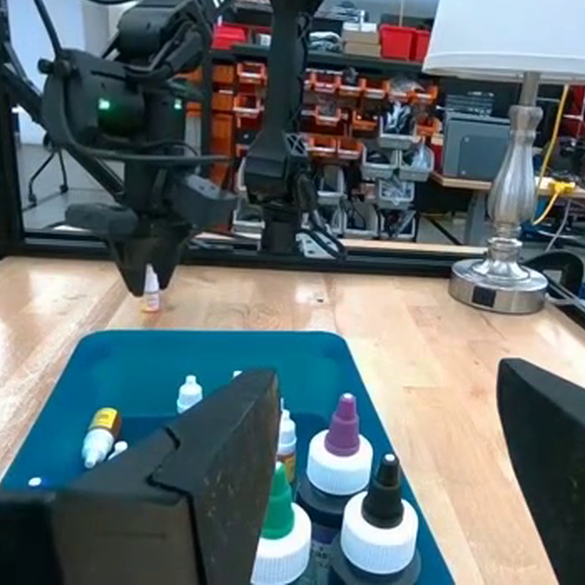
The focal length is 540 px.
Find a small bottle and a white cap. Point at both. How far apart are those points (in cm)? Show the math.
Small bottle: at (104, 428), depth: about 35.7 cm
White cap: at (378, 549), depth: about 18.8 cm
Offset in the image plane: about 16.8 cm
Depth offset = 35.7 - 18.8 = 16.9 cm
Straight-line distance = sqrt(offset in the image plane^2 + depth offset^2) = sqrt(16.8^2 + 16.9^2) = 23.8 cm
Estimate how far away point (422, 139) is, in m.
2.258
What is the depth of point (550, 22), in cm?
53.9
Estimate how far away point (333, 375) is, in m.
0.419
